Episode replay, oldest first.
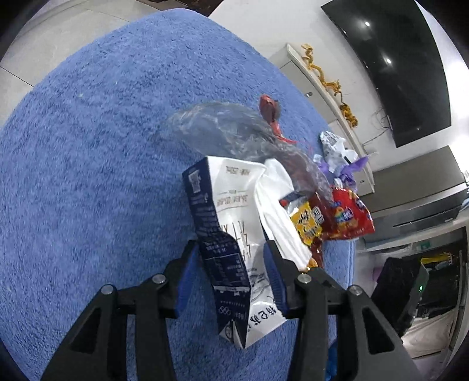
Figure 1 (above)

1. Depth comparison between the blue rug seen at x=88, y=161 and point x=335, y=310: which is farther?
the blue rug seen at x=88, y=161
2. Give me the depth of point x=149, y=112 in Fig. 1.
approximately 0.127 m
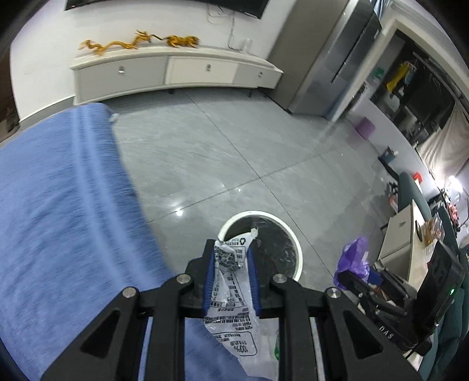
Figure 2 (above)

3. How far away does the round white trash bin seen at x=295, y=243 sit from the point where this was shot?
approximately 0.494 m
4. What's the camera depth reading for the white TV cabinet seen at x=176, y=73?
approximately 0.995 m
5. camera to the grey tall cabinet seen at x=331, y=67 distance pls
approximately 1.264 m
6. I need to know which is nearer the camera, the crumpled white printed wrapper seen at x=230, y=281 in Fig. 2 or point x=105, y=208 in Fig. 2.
the crumpled white printed wrapper seen at x=230, y=281 in Fig. 2
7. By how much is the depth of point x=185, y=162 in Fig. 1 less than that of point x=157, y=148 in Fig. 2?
0.738 m
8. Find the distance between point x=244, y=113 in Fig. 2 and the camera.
approximately 1.380 m
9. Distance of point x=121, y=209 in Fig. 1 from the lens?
approximately 0.099 m
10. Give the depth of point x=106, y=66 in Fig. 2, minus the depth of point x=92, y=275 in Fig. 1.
0.563 m
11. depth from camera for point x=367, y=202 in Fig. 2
approximately 1.344 m
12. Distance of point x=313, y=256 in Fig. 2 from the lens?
approximately 0.817 m
